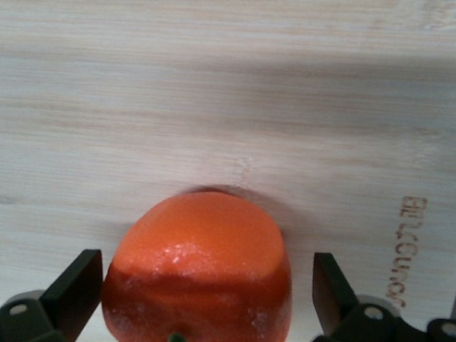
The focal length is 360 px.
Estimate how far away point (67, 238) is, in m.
0.184
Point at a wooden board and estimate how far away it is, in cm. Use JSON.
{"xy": [95, 96], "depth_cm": 16.0}
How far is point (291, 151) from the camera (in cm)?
15.5
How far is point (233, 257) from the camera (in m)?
0.124
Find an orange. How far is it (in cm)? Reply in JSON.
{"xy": [198, 285], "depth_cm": 11.9}
